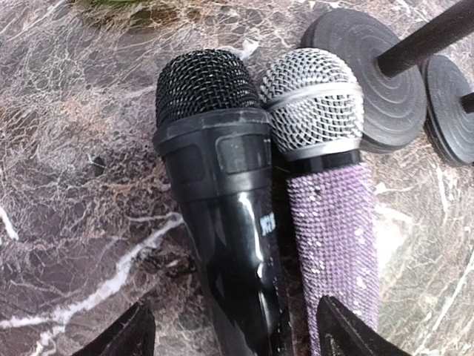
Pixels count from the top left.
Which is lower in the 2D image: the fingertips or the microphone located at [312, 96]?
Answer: The fingertips.
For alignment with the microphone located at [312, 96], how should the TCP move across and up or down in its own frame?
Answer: Right by 3.0 centimetres; up by 7.9 centimetres.
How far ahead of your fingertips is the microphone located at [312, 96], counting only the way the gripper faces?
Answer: 3.7 centimetres.
